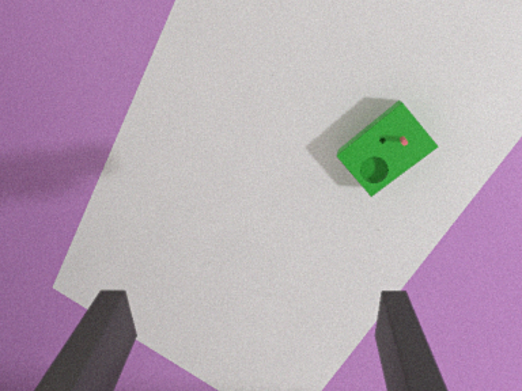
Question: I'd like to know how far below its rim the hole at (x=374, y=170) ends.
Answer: 1.0 cm

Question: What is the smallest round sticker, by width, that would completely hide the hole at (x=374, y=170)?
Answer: 2.2 cm

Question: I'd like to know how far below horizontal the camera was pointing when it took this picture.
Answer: 67°

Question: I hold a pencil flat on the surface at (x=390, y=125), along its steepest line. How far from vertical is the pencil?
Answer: 89°

